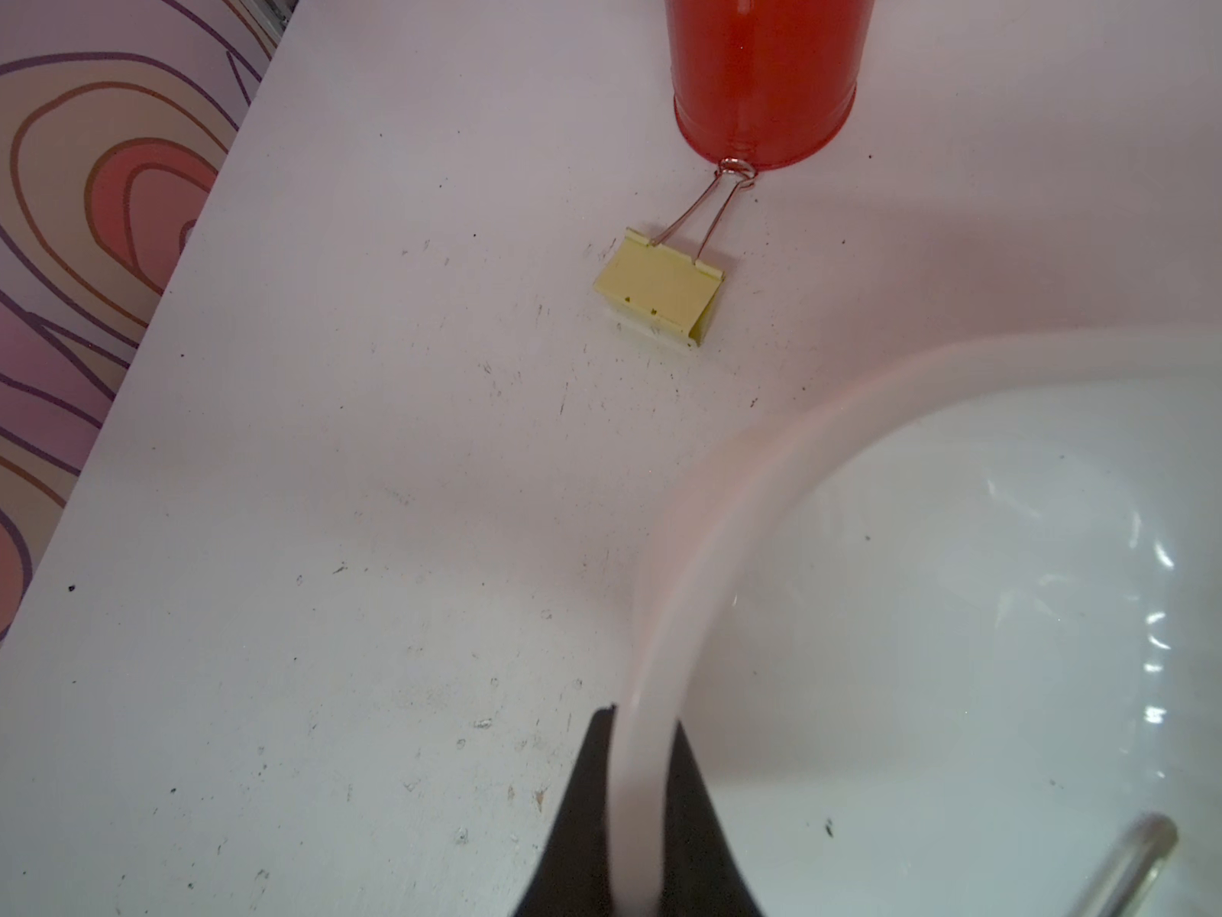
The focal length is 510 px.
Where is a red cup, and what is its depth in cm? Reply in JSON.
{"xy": [767, 59], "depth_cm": 21.1}
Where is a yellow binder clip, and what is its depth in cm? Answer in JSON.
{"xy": [660, 284], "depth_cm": 22.2}
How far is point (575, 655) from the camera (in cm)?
21.2
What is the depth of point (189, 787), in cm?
22.8
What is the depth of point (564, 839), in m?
0.065
